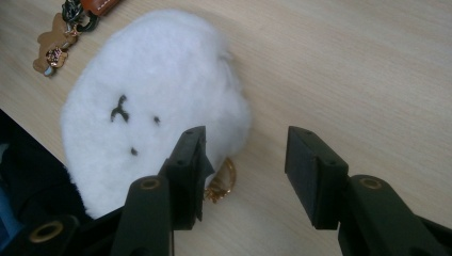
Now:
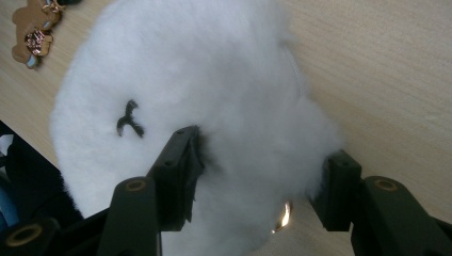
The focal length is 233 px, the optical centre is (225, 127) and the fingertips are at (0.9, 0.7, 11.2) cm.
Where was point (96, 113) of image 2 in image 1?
[97, 104]
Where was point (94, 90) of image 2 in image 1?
[97, 87]
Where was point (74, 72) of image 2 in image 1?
[84, 76]
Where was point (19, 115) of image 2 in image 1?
[29, 114]
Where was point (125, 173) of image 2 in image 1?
[112, 149]
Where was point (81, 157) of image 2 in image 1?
[82, 137]
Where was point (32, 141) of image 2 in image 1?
[36, 134]
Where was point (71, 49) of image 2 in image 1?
[82, 63]
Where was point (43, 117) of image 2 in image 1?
[50, 115]
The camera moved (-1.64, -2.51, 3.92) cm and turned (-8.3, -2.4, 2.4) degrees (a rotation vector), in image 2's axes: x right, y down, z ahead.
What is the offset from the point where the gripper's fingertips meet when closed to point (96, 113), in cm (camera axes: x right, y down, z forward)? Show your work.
In image 1: (97, 104)
Lens distortion: small
Without the rotation = (97, 104) rotated by (8.3, 2.4, -2.4) degrees = (105, 75)
Disparity in y = 75 - 113 = -38 px
Pixels from centre = 75 - 127 = -52 px
Depth = (focal length · move down - pixels from centre · move ahead) / disparity = (233 · (-2.51) - (-52) · 3.92) / (-38) = (-584.83 - (-203.84)) / (-38) = -380.99 / (-38) = 10.0 cm
Right of the camera = (x - centre x) · depth / focal length = (96 - 225) · 10.0 / 233 = -5.5 cm
Down from the camera = (y - centre y) · depth / focal length = (113 - 127) · 10.0 / 233 = -0.6 cm
Offset = (right, down, depth) - fingertips = (-5.5, -0.6, 10.0) - (0.9, 0.7, 11.2) = (-6.4, -1.3, -1.2) cm
Is that point where the fingertips would close? no
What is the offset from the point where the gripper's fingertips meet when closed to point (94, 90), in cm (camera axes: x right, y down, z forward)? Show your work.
In image 1: (97, 87)
Lens distortion: small
Without the rotation = (97, 87) rotated by (8.3, 2.4, -2.4) degrees = (103, 58)
Disparity in y = 58 - 90 = -32 px
Pixels from centre = 58 - 127 = -69 px
Depth = (focal length · move down - pixels from centre · move ahead) / disparity = (233 · (-2.51) - (-69) · 3.92) / (-32) = (-584.83 - (-270.48)) / (-32) = -314.35 / (-32) = 9.8 cm
Right of the camera = (x - centre x) · depth / focal length = (94 - 225) · 9.8 / 233 = -5.5 cm
Down from the camera = (y - centre y) · depth / focal length = (90 - 127) · 9.8 / 233 = -1.6 cm
Offset = (right, down, depth) - fingertips = (-5.5, -1.6, 9.8) - (0.9, 0.7, 11.2) = (-6.4, -2.3, -1.4) cm
Is that point where the fingertips would close? no
